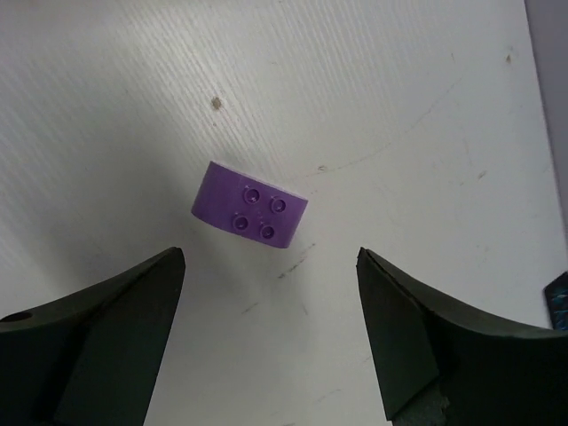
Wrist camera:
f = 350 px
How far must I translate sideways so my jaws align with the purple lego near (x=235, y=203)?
20 mm to the left.

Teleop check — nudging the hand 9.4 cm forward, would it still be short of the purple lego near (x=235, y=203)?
no

